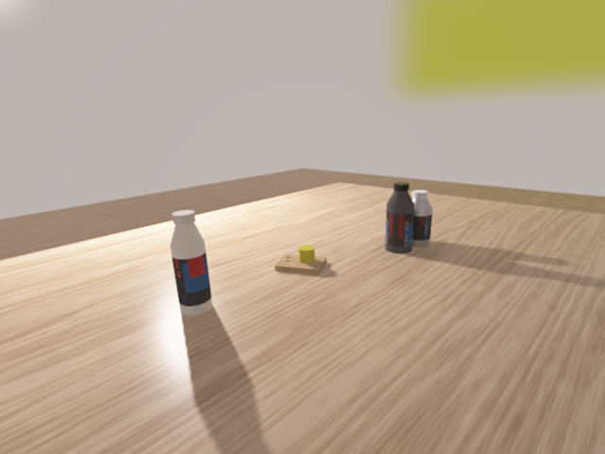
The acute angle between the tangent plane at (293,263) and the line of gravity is 86 deg.
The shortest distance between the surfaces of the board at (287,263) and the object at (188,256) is 14.3 cm.
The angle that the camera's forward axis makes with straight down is 73 deg.
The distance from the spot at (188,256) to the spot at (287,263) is 21.7 cm.
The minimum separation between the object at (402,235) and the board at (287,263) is 13.7 cm.
